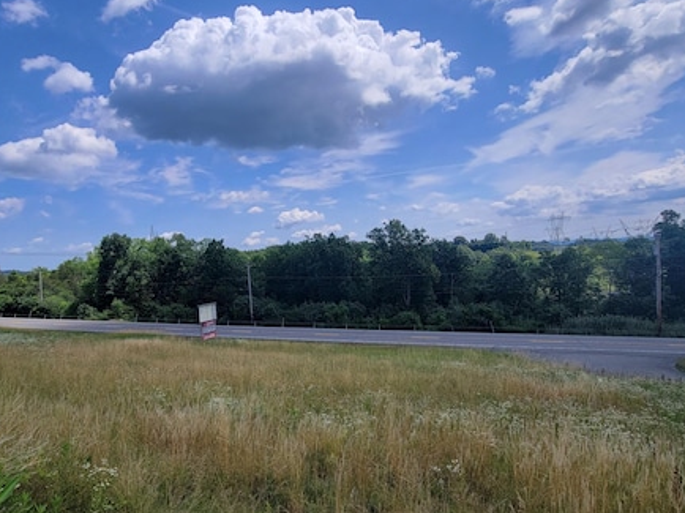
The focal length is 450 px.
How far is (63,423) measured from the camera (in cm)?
399

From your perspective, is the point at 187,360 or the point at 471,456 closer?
the point at 471,456

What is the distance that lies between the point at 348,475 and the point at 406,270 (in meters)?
43.4

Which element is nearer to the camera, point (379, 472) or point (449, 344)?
point (379, 472)

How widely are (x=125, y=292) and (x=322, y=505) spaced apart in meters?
56.8

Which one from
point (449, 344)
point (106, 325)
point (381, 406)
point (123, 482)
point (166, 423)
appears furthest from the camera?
point (106, 325)

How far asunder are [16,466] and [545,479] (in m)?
3.68

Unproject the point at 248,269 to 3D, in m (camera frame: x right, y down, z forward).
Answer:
(-10.65, 1.56, 49.29)

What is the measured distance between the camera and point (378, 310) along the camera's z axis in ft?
148

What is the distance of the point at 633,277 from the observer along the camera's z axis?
139ft

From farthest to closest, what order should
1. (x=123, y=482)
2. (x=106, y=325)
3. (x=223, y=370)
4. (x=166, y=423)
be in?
(x=106, y=325), (x=223, y=370), (x=166, y=423), (x=123, y=482)

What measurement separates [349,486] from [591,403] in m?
6.14

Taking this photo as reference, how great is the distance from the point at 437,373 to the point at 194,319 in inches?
1587

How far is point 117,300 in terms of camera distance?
52.0m

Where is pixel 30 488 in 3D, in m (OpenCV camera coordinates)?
(-2.03, 1.52, 2.72)

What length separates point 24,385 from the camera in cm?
613

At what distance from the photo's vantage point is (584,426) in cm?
534

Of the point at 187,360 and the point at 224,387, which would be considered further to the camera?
the point at 187,360

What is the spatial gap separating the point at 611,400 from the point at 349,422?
5.79 meters

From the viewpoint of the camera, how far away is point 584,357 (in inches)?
940

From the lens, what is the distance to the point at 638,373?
1843 centimetres

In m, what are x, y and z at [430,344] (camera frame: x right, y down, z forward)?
(5.32, 5.59, 28.33)

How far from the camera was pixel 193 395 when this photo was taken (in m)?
6.40
